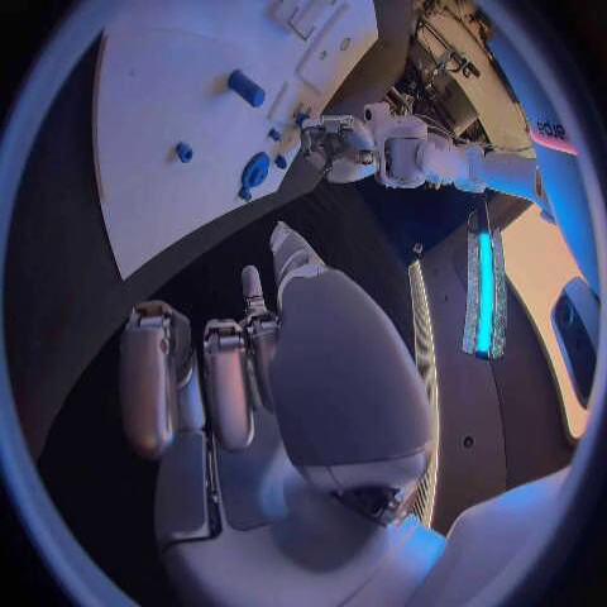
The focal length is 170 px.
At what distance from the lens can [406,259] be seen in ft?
8.697

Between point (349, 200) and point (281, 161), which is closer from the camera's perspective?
point (281, 161)

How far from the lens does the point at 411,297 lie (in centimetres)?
231.0

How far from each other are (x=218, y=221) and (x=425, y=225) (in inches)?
127.46

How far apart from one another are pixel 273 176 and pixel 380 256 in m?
2.027

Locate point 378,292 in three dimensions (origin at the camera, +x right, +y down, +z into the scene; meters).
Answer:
(0.834, -0.088, 1.654)

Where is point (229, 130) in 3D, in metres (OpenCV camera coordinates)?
(-0.081, -0.164, 0.153)

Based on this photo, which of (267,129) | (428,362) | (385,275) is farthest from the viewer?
(385,275)

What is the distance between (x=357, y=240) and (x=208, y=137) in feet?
6.029

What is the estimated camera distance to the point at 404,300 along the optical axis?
2.061 m

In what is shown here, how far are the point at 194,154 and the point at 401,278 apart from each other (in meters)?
2.739

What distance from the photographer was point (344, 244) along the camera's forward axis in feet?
5.104

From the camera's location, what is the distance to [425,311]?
1.933 meters

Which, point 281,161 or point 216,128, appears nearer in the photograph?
point 216,128

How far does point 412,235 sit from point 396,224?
1.155 ft

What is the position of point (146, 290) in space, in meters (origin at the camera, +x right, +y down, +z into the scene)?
(-0.258, -0.018, 0.221)

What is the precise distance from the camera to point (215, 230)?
1.056ft

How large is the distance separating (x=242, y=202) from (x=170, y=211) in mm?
180

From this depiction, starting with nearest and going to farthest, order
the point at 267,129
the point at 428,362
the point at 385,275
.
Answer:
the point at 267,129 → the point at 428,362 → the point at 385,275

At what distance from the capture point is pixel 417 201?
2220 millimetres

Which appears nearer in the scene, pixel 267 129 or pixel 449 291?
pixel 267 129

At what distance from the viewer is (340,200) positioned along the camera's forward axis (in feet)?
6.252

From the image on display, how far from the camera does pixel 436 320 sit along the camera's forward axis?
169.9cm
